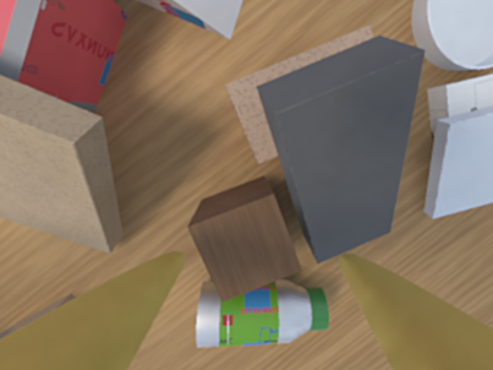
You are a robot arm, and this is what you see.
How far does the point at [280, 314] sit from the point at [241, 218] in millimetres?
83
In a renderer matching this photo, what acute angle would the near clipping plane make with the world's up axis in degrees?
76
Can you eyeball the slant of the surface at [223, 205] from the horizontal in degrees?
90
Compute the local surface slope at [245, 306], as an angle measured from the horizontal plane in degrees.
47
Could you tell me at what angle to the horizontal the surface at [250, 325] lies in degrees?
16
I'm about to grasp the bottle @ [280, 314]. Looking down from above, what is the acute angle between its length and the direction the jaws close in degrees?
2
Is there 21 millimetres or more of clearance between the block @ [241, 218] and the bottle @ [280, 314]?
No
